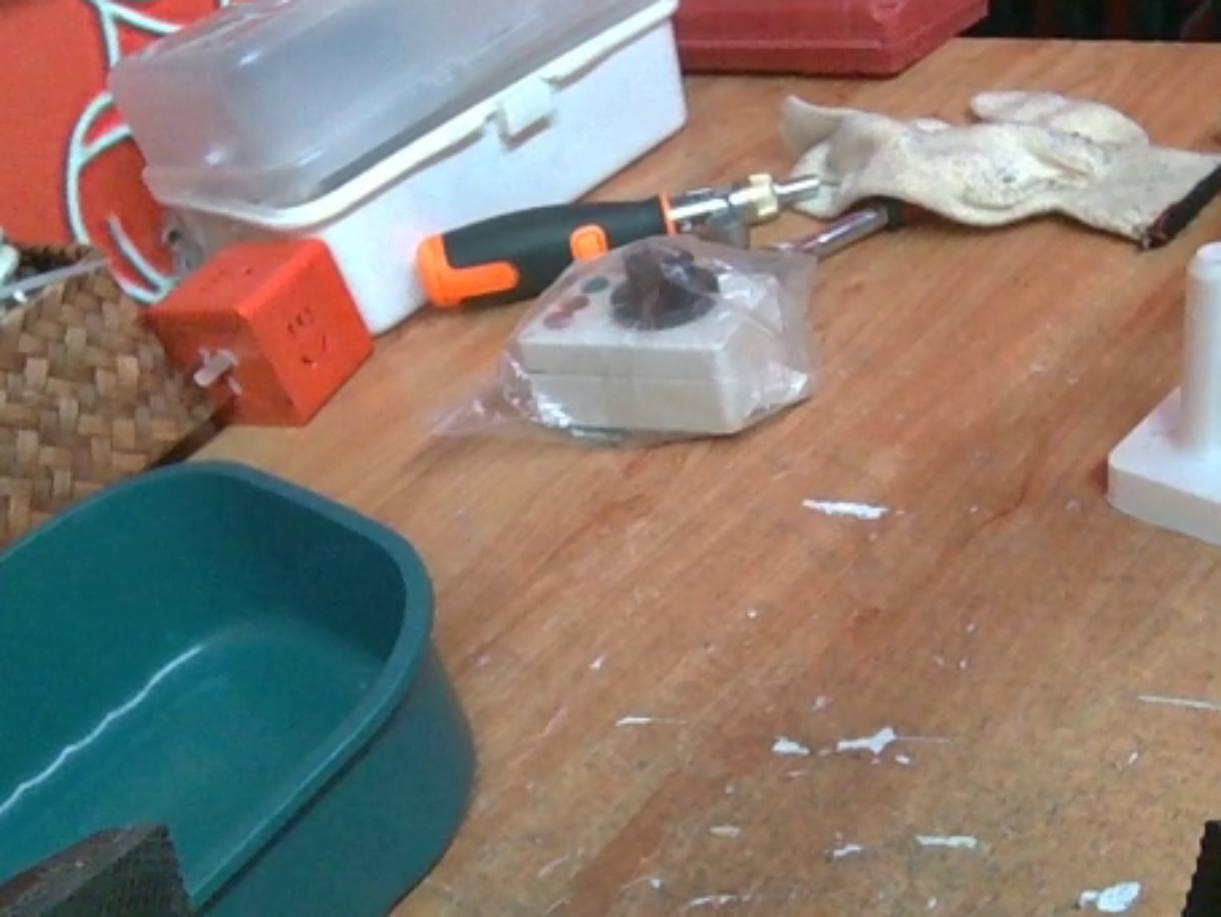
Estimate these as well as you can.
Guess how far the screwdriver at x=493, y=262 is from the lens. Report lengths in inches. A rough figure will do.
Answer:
19 inches
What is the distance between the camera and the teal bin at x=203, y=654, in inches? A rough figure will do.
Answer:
13 inches
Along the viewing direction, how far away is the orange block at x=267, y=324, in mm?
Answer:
427 millimetres
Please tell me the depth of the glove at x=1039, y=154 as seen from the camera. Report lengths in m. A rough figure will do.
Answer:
0.44 metres
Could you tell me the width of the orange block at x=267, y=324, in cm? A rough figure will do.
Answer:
7 centimetres
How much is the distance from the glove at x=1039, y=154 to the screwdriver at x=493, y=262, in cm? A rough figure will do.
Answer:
24 centimetres
